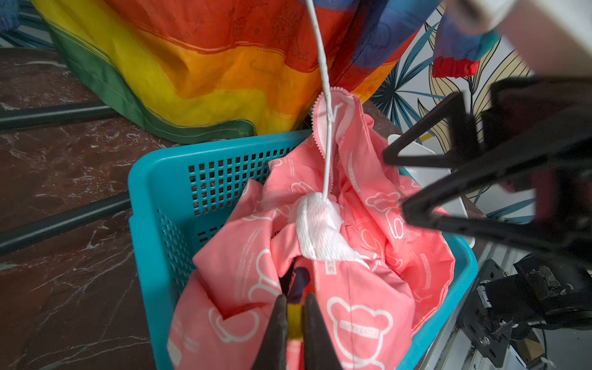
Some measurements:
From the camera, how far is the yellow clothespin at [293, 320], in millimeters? 85 millimetres
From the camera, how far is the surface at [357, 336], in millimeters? 107 millimetres
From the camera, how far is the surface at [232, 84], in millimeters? 267 millimetres
